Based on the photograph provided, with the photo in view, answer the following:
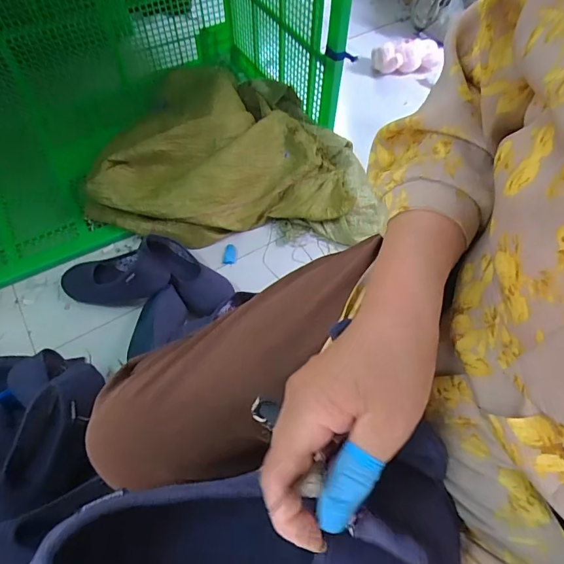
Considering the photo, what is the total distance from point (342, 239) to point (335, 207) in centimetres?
7.7

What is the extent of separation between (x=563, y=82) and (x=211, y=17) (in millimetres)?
1366

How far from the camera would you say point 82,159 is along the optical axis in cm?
123.9

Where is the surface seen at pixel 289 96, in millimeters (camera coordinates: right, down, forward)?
(20, -497, 1115)

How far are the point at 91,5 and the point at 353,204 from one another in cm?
87.3

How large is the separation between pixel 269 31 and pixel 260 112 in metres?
0.23

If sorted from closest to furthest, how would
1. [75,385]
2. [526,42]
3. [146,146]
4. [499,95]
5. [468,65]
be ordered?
[526,42] → [499,95] → [468,65] → [75,385] → [146,146]

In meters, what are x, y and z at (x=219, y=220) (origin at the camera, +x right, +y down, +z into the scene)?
(-0.143, -0.142, 0.953)

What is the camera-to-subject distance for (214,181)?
0.94 m

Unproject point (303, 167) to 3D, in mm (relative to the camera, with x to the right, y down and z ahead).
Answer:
(52, -281, 1019)

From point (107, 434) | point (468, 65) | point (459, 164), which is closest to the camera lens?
point (459, 164)

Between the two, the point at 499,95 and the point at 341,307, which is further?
the point at 341,307

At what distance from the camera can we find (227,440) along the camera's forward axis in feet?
1.11

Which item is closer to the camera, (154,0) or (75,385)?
(75,385)

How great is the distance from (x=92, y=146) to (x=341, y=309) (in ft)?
3.71

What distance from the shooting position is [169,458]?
1.103ft

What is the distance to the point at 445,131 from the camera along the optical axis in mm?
278

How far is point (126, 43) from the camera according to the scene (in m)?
1.21

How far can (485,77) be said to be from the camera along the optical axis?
234 mm

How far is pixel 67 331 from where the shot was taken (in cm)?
87.7

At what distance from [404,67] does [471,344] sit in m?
1.31

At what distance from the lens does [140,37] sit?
47.66 inches

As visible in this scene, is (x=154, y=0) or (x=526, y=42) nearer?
(x=526, y=42)
